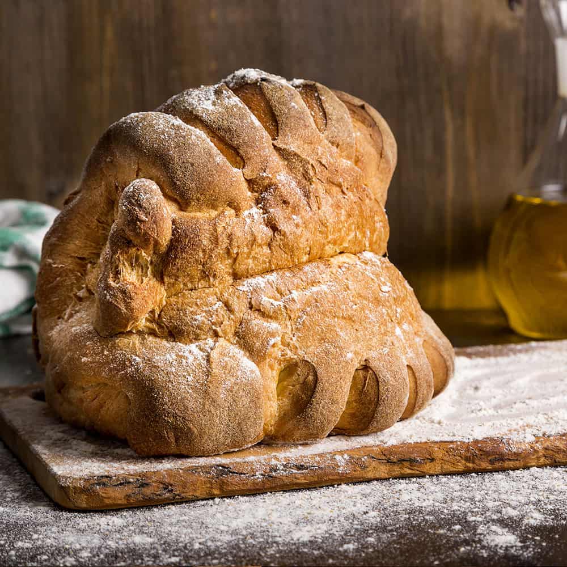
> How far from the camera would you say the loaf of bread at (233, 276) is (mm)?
866 millimetres.
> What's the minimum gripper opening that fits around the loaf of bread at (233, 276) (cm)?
roughly 24.0 centimetres
